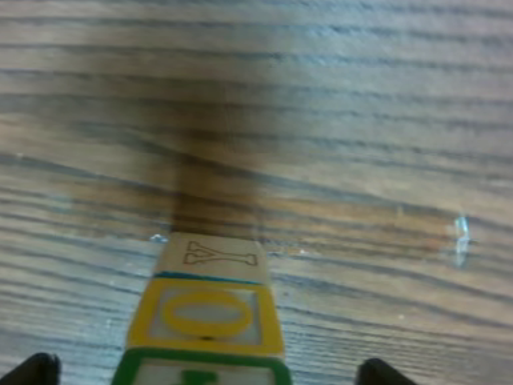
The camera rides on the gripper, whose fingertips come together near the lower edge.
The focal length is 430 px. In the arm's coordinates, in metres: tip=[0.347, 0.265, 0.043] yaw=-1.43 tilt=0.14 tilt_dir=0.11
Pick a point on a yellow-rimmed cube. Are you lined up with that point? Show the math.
Yellow-rimmed cube: pixel (213, 316)
Going straight down, the gripper lands at: (220, 285)
Gap right in the picture ≈ -0.002 m
Gap up in the picture ≈ 0.015 m (as if seen from straight overhead; perspective puts the point's pixel below the landing spot)
Picture right, in the arm's axes = (cos(yaw), sin(yaw)) = (cos(-1.43), sin(-1.43)) = (0.140, -0.990)
Picture up, in the arm's axes = (-sin(yaw), cos(yaw)) = (0.990, 0.140)
Move = gap right × picture right + gap up × picture up = -0.002 × (0.140, -0.990) + 0.015 × (0.990, 0.140) = (0.015, 0.004) m
New position = tip + move = (0.347, 0.265) + (0.015, 0.004) = (0.362, 0.269) m
Length of the move = √(0.015² + 0.004²) = 0.016 m
Lined up (within 0.02 m)? 0.016 < 0.02, so yes
